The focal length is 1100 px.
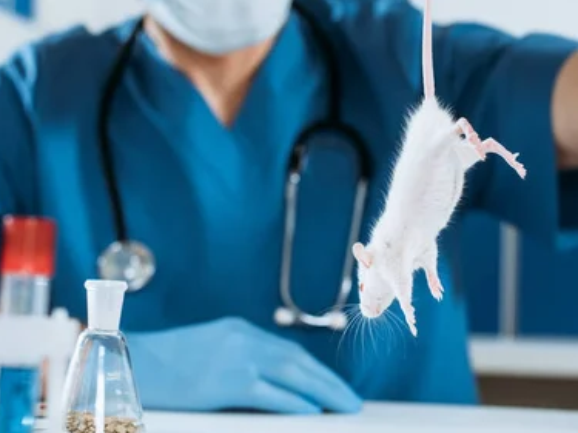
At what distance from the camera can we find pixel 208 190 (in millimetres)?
1158

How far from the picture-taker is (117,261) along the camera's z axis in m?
1.11

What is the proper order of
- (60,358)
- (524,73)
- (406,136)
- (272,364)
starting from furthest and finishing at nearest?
(524,73)
(272,364)
(406,136)
(60,358)

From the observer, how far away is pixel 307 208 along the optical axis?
3.70ft

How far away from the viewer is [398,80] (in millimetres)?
1150

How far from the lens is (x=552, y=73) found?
3.57ft

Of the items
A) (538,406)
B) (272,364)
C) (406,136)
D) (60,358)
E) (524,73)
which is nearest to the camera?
(60,358)

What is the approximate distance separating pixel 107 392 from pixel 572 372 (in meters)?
1.12

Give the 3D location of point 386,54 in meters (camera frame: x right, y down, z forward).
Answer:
(0.10, -0.17, 1.16)

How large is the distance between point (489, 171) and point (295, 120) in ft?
0.70

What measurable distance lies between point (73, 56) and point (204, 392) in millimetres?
528

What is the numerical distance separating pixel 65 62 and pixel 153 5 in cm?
13

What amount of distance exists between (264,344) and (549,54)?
17.3 inches

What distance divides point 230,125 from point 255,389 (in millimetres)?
391

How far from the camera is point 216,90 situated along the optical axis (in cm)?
121

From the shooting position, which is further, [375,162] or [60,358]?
[375,162]

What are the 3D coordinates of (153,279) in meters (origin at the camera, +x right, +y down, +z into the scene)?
(-0.14, 0.07, 1.15)

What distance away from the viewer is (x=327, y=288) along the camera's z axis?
1.10 meters

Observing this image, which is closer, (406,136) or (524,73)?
(406,136)

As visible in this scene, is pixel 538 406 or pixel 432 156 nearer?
pixel 432 156

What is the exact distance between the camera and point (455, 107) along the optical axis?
113 cm

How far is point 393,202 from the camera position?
570mm

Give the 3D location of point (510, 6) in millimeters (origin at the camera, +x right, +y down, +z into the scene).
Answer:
(393, -371, 1937)
